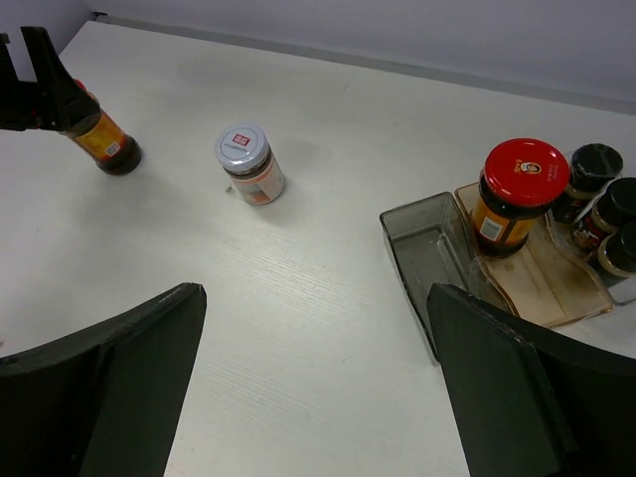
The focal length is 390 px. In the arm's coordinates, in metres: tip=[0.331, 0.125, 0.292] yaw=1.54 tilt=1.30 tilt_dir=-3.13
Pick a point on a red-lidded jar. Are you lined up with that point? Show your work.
Red-lidded jar: pixel (524, 178)
Going straight down, the gripper lands at: (364, 375)
Error right in the image ≈ 0.148 m
Error up in the image ≈ 0.138 m
Image right, in the arm's axes = (cos(yaw), sin(yaw)) = (cos(1.54), sin(1.54)) = (0.031, 1.000)
Image up, in the arm's axes = (-sin(yaw), cos(yaw)) = (-1.000, 0.031)
Move = error right × image right + error up × image up = 0.148 × (0.031, 1.000) + 0.138 × (-1.000, 0.031) = (-0.133, 0.152) m
New position = tip + move = (0.331, 0.125) + (-0.133, 0.152) = (0.198, 0.277) m
Distance to move = √((-0.133)² + 0.152²) = 0.202 m
Lined up (within 0.02 m)? 0.202 ≥ 0.02, so no
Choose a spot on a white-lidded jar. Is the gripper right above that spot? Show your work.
White-lidded jar: pixel (243, 151)
Going straight down, the gripper lands at: (364, 375)
Error right in the image ≈ -0.117 m
Error up in the image ≈ 0.230 m
Image right, in the arm's axes = (cos(yaw), sin(yaw)) = (cos(1.54), sin(1.54)) = (0.031, 1.000)
Image up, in the arm's axes = (-sin(yaw), cos(yaw)) = (-1.000, 0.031)
Move = error right × image right + error up × image up = -0.117 × (0.031, 1.000) + 0.230 × (-1.000, 0.031) = (-0.234, -0.110) m
New position = tip + move = (0.331, 0.125) + (-0.234, -0.110) = (0.097, 0.015) m
Distance to move = √((-0.234)² + (-0.110)²) = 0.259 m
Lined up (within 0.02 m)? 0.259 ≥ 0.02, so no
